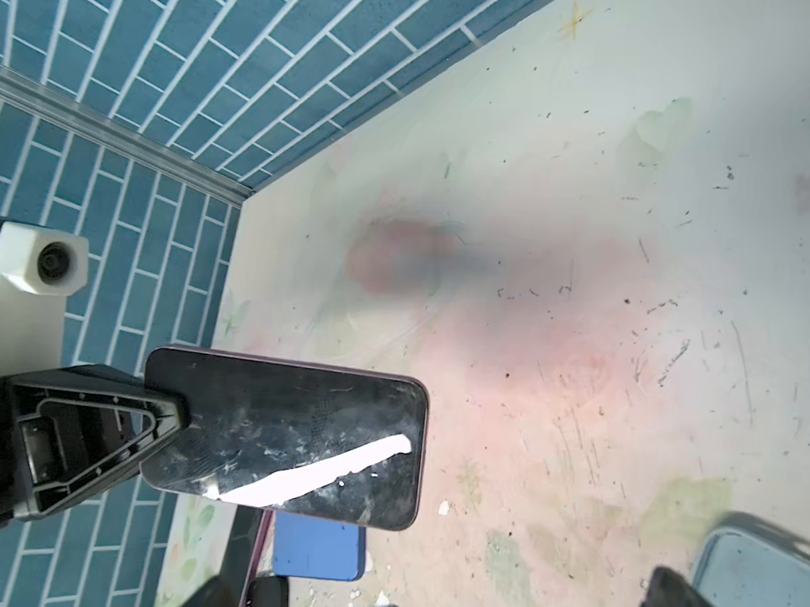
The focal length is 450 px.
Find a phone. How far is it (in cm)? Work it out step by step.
Pixel: (285, 419)
Edges: (189, 425), (422, 456)
Apparent size = √((422 − 189)² + (456 − 425)²) = 235 px
True size ≈ 11.3 cm
Depth = focal length × true size ÷ apparent size = 450 × 11.3 ÷ 235 = 21.6 cm
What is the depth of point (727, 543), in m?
0.219
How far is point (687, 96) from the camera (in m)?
0.286
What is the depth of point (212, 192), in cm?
82.9
